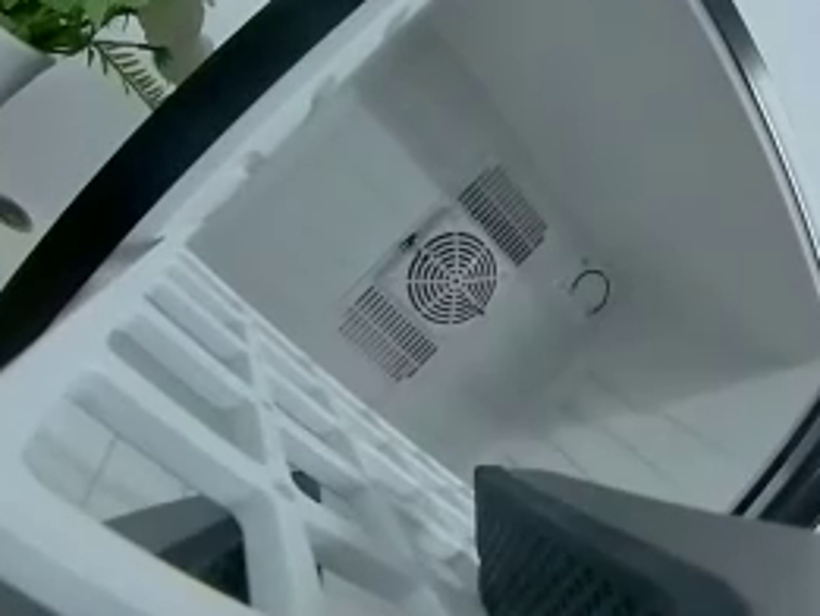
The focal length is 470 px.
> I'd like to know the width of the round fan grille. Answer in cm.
Approx. 7.9 cm
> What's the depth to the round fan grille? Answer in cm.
Approx. 38.7 cm
